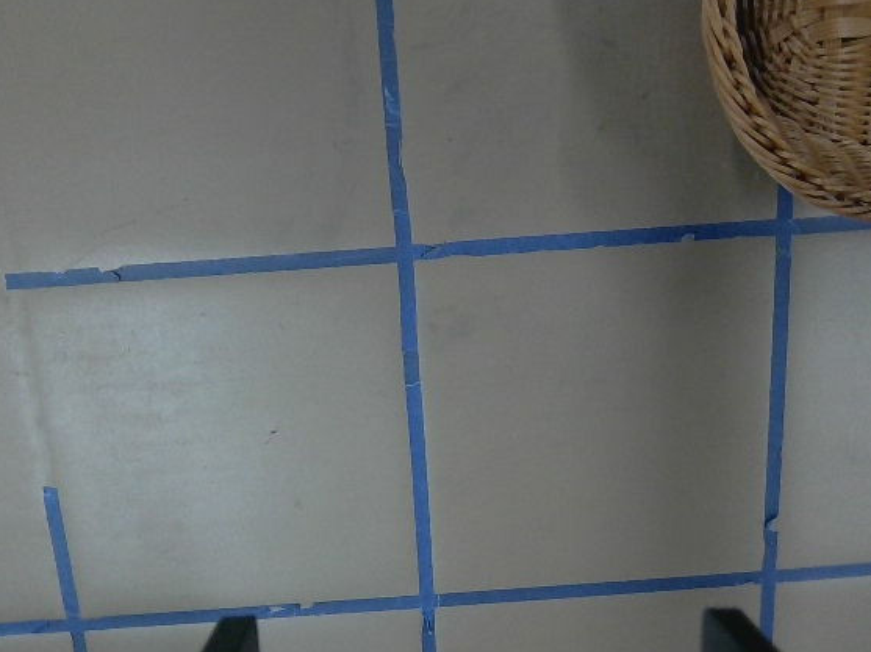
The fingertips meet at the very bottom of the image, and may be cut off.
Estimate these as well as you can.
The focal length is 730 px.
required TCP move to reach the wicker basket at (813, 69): 21.4 cm to the right, 20.0 cm up, 28.4 cm forward
